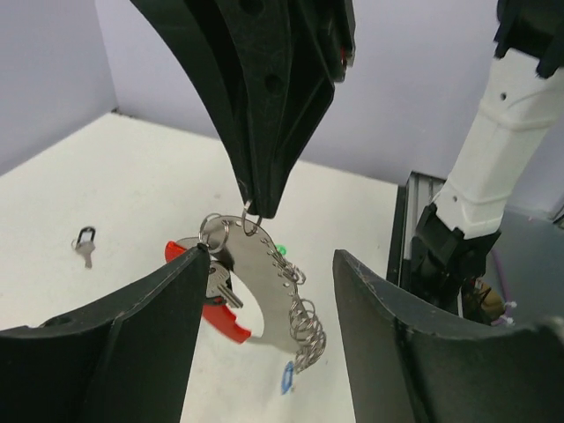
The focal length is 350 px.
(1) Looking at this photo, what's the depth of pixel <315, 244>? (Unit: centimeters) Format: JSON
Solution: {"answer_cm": 56.8}
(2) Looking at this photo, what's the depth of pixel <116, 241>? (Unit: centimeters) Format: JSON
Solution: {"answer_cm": 53.6}
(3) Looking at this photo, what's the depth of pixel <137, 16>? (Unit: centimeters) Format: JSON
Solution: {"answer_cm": 71.9}
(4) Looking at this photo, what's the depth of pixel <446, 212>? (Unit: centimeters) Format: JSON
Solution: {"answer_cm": 41.1}
